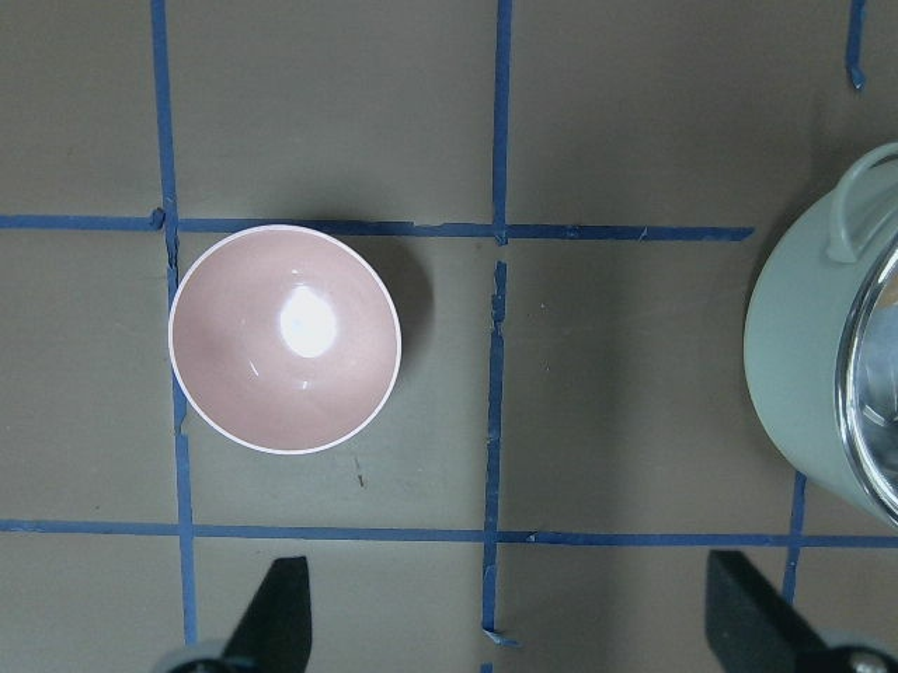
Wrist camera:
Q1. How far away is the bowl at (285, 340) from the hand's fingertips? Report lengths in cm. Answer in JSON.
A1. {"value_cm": 35.1}

